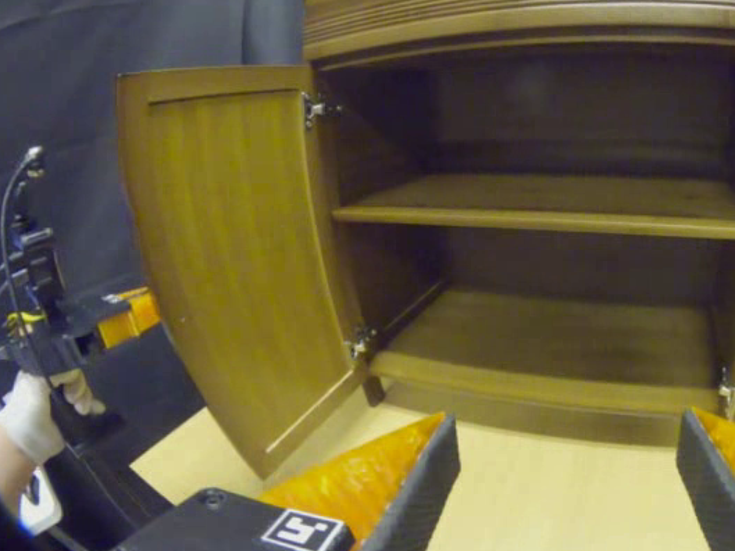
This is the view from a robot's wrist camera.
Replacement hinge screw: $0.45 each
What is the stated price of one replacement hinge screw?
The stated price is $0.45 each.
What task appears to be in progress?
Opening or closing a cabinet
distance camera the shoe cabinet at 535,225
The depth is 15.8 inches.
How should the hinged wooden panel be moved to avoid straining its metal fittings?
It should be swung gently along its natural arc, without being forced or pulled downward.
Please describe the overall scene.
A brown wooden cabinet stands with its left door open, revealing an empty interior divided by a shelf. Black gripper jaws with orange parts are visible in the foreground, and a gloved hand holds another black and orange device at the left. Dark fabric hangs in the background.
